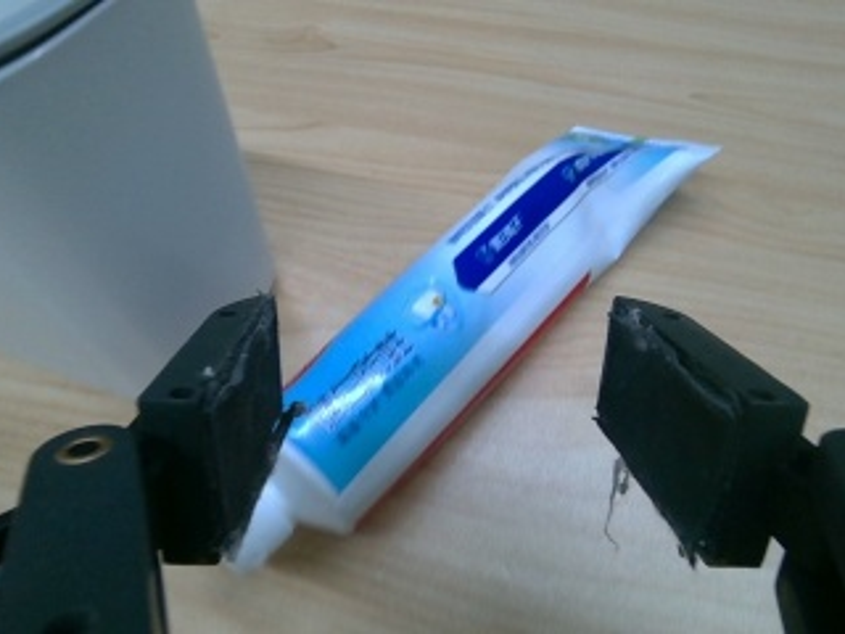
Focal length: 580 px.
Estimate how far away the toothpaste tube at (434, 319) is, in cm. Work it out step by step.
Real span ≈ 3.9 cm
Endpoints: (395, 280), (495, 379)
Apparent span = √((495 - 395)² + (379 - 280)²) = 141 px
Depth = focal length × real span / apparent span = 580 × 3.9 / 141 = 16.0 cm
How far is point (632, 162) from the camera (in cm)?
19.4
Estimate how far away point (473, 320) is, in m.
0.156
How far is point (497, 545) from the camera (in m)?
0.151
